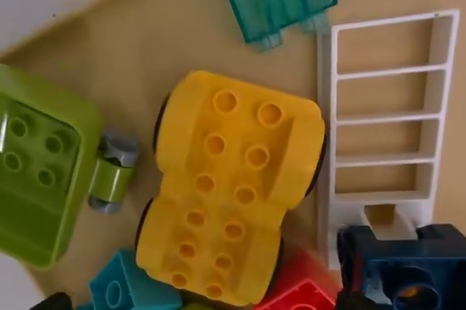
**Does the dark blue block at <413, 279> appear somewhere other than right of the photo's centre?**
no

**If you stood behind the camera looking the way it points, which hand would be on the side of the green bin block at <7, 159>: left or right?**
left

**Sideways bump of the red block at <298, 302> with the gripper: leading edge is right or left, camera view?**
right

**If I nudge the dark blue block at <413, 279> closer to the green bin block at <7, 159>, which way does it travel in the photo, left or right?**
left

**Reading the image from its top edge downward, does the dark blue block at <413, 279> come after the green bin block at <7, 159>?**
yes

